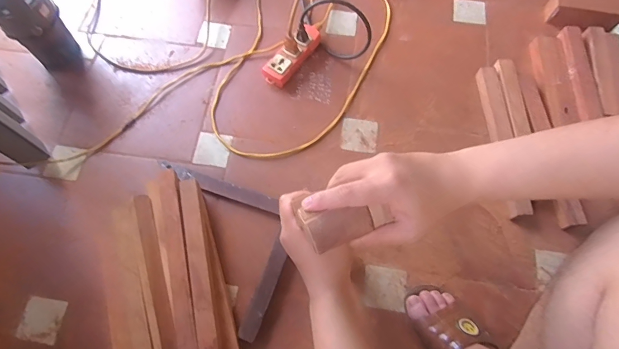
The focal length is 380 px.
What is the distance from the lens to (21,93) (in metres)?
0.853

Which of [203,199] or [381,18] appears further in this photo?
[381,18]

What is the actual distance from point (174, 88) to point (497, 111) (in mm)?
717

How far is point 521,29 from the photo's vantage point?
94.4 centimetres

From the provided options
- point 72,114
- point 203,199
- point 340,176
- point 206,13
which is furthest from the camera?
point 206,13

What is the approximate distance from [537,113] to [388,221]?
63.3 centimetres

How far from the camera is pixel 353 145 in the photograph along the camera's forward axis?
815 millimetres

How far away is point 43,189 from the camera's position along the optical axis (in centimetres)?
77.2

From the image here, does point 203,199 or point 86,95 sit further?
point 86,95

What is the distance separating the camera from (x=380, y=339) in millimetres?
665

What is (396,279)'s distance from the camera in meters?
0.710

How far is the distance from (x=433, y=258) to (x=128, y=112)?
0.719 meters

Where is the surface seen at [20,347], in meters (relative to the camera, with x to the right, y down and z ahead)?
(-0.508, 0.303, 0.648)

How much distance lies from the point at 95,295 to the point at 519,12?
45.15 inches

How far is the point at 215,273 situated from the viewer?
671mm

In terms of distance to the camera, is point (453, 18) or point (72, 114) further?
point (453, 18)

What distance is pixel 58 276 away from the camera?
711mm

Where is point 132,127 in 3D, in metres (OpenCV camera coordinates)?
(-0.395, -0.103, 0.828)

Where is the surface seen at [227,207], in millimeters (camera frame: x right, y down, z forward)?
(-164, 66, 751)

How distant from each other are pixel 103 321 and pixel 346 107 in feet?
2.099

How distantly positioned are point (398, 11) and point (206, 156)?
60.1cm

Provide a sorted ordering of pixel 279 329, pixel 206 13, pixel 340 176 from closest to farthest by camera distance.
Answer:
1. pixel 340 176
2. pixel 279 329
3. pixel 206 13

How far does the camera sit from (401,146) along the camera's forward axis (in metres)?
0.822
